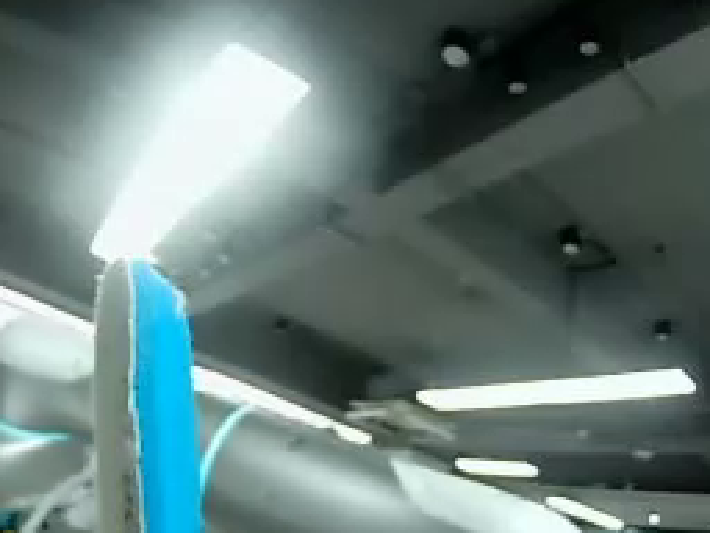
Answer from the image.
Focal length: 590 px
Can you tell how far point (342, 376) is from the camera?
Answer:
530.8 cm.
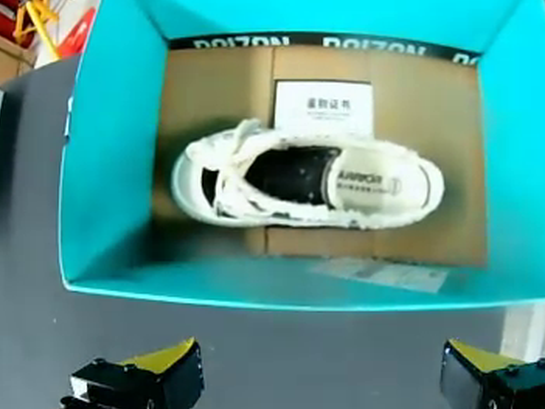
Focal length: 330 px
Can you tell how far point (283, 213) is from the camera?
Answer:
26.5 cm.
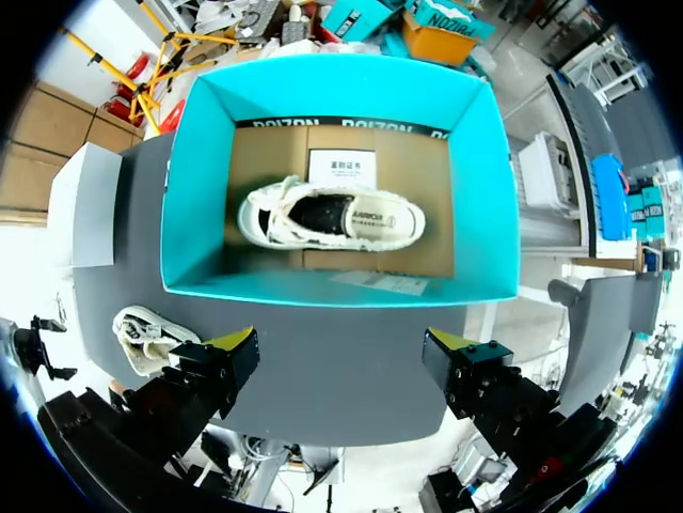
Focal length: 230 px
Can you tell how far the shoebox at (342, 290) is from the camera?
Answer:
23.0 cm.
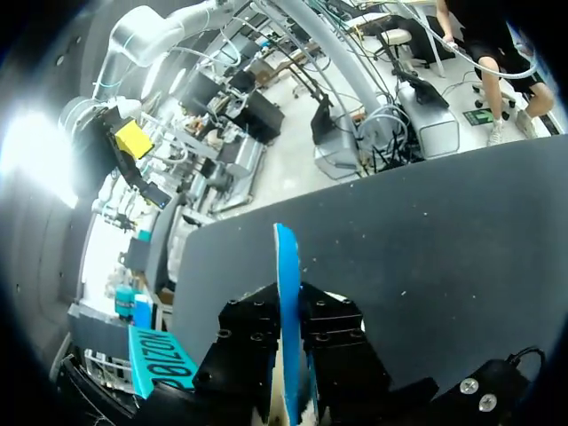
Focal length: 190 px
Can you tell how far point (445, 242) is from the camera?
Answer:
12.5 cm.
